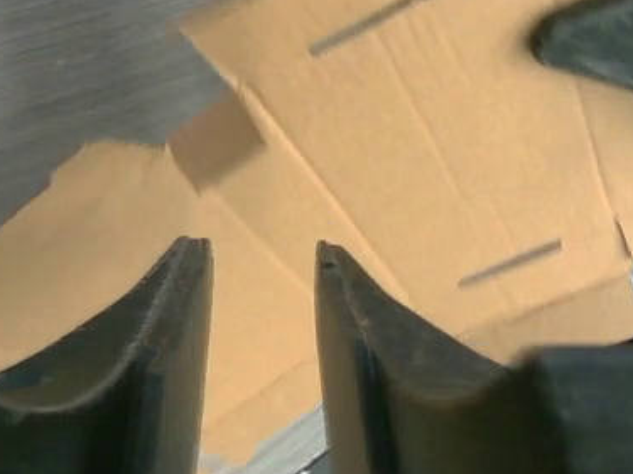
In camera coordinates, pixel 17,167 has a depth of 27.5 cm.
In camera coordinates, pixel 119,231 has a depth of 17.4 cm.
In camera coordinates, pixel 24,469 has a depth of 4.6 cm.
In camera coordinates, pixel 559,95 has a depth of 17.9 cm.
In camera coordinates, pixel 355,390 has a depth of 7.8 cm.
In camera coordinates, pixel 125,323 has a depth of 9.5 cm.
